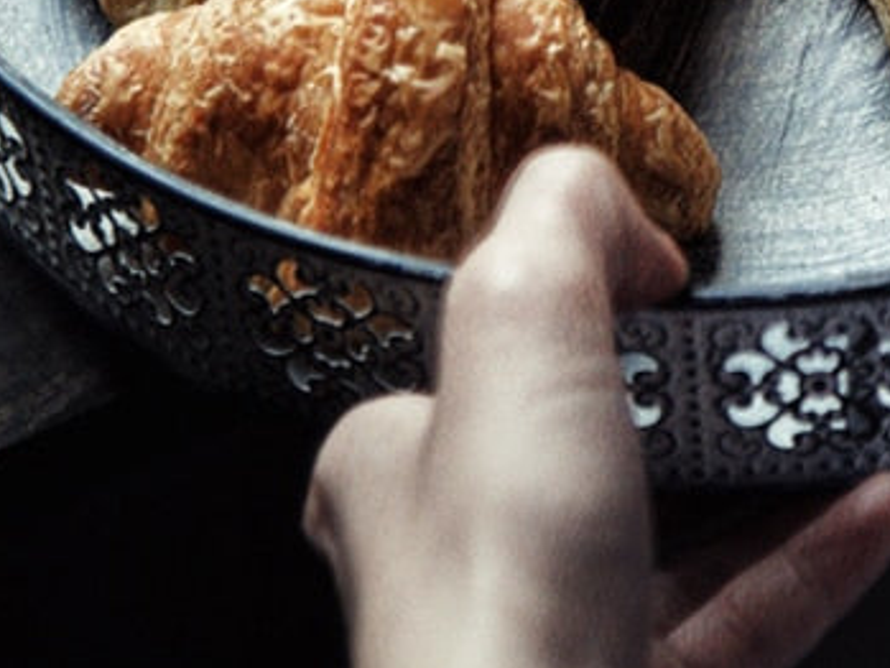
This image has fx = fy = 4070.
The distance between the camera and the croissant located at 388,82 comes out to 72.3cm.
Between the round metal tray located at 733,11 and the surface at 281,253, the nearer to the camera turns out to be the surface at 281,253.
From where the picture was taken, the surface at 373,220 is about 72.3cm away.
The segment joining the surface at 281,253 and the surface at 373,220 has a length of 2.5cm.
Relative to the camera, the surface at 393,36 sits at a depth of 72.5cm.
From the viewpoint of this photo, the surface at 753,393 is 71.6cm away.
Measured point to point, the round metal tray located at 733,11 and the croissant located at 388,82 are 10.6cm apart.
